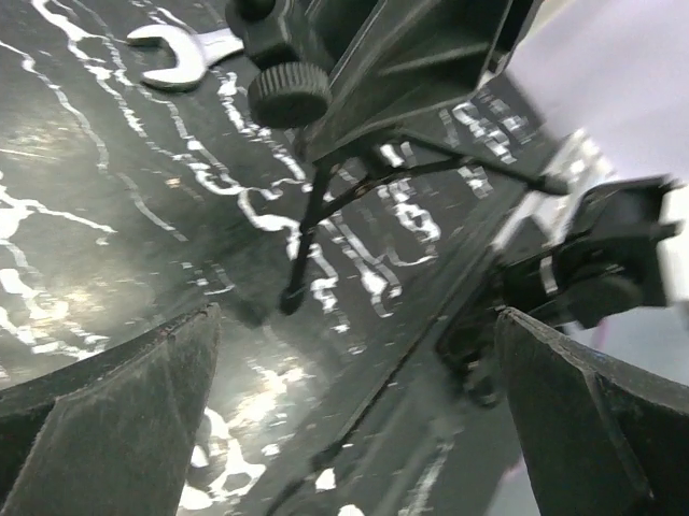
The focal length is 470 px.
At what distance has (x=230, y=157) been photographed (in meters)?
0.320

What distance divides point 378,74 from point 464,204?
0.952 ft

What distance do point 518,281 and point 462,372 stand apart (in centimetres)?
8.9

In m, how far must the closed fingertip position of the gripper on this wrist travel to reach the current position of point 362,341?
0.180

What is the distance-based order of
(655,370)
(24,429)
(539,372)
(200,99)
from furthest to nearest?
(655,370), (200,99), (539,372), (24,429)

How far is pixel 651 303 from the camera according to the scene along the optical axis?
293 millimetres

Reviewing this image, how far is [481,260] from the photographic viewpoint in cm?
41.6

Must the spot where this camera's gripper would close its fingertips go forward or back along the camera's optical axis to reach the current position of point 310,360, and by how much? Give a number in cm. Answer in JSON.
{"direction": "forward", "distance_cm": 15.2}

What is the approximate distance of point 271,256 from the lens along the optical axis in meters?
0.311

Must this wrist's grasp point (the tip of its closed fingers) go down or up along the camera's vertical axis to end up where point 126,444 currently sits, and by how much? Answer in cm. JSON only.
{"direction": "down", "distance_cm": 1.8}

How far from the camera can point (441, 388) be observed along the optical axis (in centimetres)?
34.6

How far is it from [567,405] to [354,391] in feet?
0.738

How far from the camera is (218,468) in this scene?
25.3 cm

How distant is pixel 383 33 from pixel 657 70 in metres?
0.486

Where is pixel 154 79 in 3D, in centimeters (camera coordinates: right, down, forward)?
(-12.2, -11.6, 30.5)

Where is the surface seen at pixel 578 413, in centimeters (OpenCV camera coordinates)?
(4.8, 3.2, 9.2)

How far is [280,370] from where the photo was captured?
289 millimetres

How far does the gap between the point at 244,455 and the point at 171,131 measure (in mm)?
205

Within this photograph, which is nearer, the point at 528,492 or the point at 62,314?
the point at 62,314

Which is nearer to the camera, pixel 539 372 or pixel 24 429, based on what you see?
pixel 24 429

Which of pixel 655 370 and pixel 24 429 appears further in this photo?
pixel 655 370

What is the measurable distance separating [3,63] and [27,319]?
0.148 metres

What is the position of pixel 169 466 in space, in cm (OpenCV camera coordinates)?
(-4.2, 5.1, 11.4)

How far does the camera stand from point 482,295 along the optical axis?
0.396 metres

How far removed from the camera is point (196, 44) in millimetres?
326

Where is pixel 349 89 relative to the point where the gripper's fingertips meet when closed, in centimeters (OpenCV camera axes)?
(-0.2, -7.2, -0.1)

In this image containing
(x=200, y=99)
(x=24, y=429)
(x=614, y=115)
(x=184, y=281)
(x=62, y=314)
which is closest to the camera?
(x=24, y=429)
